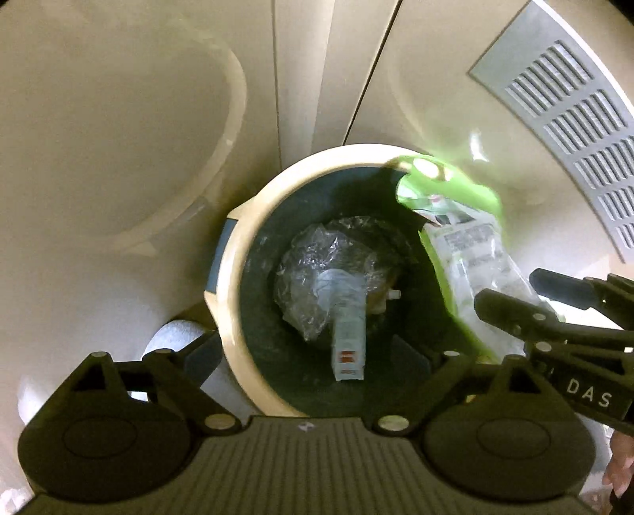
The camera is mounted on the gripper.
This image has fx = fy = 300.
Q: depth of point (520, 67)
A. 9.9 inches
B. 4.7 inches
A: B
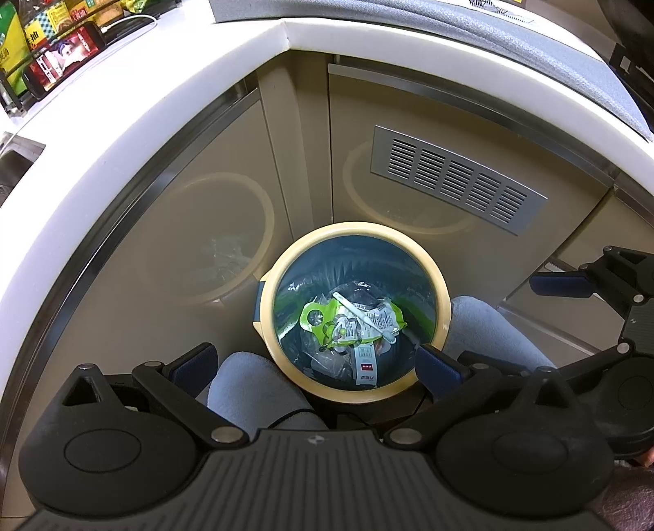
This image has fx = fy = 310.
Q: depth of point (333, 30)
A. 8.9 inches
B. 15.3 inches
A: A
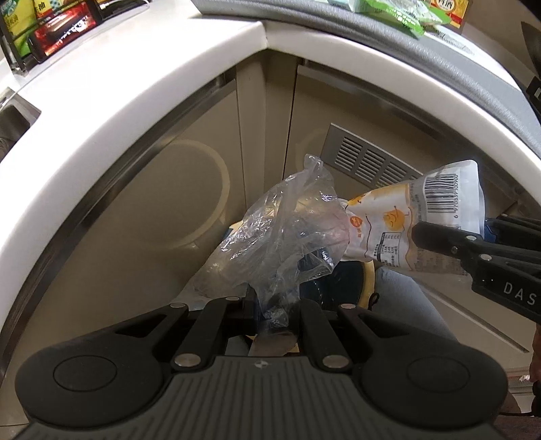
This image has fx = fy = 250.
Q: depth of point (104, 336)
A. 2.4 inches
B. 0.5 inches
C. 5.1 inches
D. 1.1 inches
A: A
